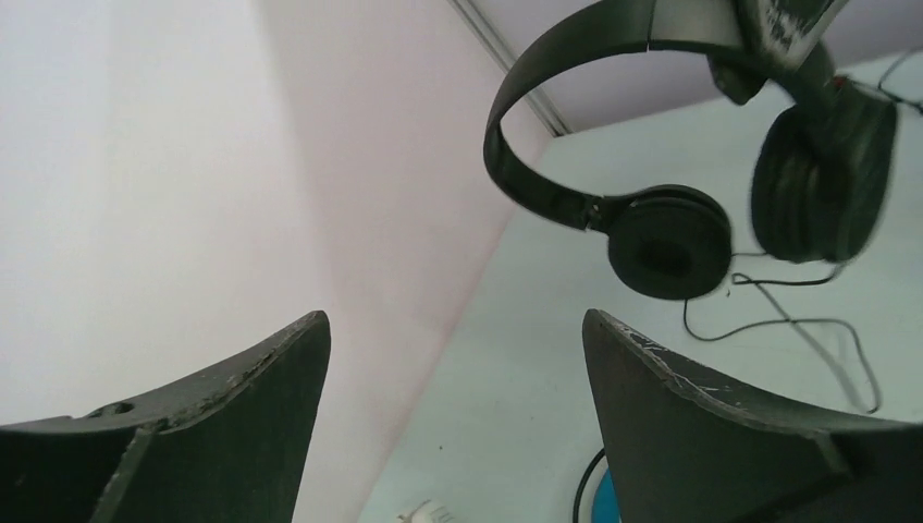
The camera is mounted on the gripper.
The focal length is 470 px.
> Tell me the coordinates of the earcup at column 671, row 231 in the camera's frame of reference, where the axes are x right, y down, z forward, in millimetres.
110, -17, 249
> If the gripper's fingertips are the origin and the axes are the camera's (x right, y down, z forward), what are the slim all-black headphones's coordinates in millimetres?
142, -52, 32
